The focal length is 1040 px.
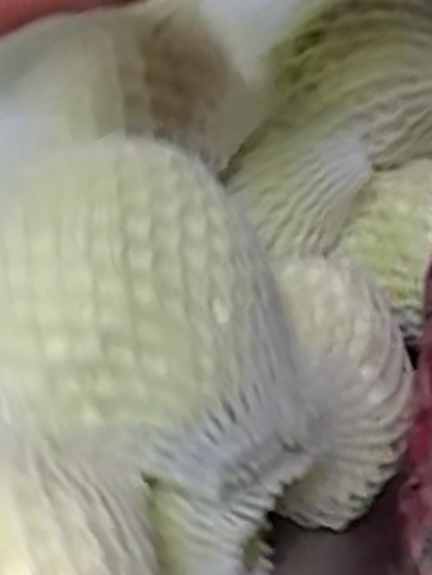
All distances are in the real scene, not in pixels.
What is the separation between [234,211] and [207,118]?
3.50 inches

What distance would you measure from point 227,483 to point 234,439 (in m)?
0.023

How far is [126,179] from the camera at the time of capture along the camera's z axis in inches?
16.95

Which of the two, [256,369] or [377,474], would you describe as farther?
[377,474]

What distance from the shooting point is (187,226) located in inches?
17.05

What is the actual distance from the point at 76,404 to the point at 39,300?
44mm

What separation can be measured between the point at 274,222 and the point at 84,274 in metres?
0.188

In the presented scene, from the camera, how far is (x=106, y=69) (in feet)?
1.662

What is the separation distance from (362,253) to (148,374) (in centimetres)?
21.0

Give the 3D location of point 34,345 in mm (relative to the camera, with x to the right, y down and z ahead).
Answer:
(-71, 23, 408)

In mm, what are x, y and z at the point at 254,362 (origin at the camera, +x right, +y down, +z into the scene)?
(16, 31, 439)

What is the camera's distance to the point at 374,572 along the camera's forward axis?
56.5 cm

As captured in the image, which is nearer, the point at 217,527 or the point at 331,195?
the point at 217,527

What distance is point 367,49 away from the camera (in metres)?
0.556

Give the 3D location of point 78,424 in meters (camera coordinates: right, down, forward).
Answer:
(-0.054, 0.054, 0.408)

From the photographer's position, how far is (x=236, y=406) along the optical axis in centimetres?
43.0

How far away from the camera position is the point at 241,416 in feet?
1.414

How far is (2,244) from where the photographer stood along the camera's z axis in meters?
0.424

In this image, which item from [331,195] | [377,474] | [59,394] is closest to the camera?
[59,394]

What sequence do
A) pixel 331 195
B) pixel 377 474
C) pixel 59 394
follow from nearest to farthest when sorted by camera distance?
pixel 59 394, pixel 377 474, pixel 331 195

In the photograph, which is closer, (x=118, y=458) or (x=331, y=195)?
(x=118, y=458)

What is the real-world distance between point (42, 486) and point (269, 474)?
0.128m

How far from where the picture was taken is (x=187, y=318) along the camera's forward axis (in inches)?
16.60
